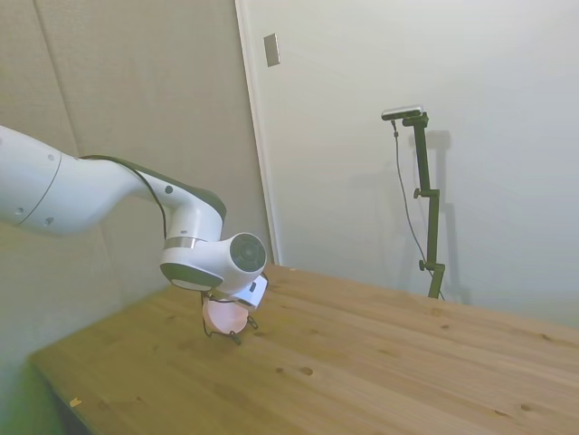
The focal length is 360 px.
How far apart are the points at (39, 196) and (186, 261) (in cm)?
23.3
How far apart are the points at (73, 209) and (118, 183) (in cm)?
7.8
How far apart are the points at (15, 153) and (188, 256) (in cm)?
27.3
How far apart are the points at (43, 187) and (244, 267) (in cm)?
30.0
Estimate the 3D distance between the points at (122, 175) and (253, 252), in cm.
23.7
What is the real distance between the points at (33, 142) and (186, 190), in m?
0.242
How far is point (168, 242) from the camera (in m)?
0.614
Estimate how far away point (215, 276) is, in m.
0.610
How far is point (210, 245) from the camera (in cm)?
60.2
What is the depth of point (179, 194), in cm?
61.6
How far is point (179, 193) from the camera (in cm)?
61.5
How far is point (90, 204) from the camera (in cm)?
46.3
